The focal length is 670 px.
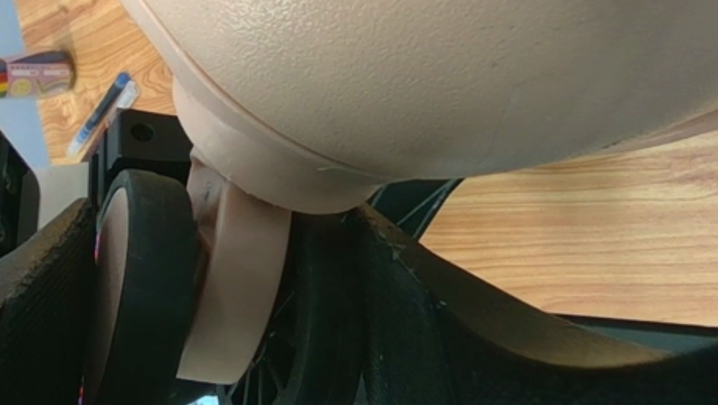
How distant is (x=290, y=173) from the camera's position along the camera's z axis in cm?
9.4

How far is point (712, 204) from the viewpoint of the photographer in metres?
0.280

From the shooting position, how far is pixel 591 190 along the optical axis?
30.8 centimetres

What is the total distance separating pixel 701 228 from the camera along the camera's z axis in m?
0.285

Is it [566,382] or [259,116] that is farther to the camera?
[259,116]

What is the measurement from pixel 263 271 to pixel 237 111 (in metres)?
0.040

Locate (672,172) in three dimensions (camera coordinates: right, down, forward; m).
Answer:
(0.118, -0.013, 0.286)

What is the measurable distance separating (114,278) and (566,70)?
7.9 centimetres

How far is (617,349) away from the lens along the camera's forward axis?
3.09 inches

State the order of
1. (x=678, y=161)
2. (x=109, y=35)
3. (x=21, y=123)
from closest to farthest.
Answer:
(x=678, y=161)
(x=109, y=35)
(x=21, y=123)

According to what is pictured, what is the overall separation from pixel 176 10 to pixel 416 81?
2.8cm

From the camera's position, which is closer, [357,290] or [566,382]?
[566,382]

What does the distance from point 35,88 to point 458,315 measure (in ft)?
1.833

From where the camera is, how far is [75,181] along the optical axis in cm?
23.9

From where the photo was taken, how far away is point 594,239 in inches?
12.30

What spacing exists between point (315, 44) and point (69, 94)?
1.930 ft

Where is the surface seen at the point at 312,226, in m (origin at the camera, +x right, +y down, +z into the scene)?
(-0.009, 0.004, 0.121)

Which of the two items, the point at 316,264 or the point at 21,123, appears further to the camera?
the point at 21,123

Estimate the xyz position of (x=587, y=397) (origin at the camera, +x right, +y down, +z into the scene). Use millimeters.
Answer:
(16, 14, 53)

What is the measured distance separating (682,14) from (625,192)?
24.5 cm

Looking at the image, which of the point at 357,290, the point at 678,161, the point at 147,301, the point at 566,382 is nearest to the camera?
the point at 566,382

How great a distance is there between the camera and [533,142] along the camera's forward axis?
7.9 centimetres

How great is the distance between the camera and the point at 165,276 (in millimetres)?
106
